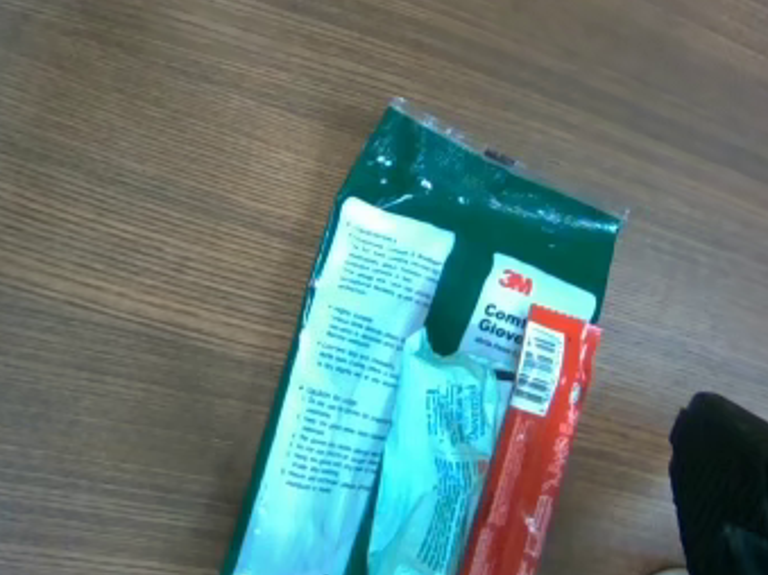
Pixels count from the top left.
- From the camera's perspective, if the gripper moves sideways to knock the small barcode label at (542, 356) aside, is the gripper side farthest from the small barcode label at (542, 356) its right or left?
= left
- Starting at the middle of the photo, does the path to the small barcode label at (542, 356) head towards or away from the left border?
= away from
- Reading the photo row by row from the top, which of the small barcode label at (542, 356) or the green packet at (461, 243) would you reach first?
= the green packet
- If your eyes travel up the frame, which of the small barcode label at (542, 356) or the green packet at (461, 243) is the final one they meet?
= the green packet
